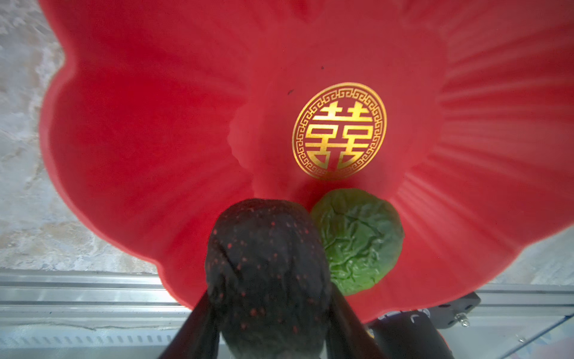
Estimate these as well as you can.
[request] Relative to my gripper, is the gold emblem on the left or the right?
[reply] right
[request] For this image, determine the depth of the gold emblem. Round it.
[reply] 13 cm
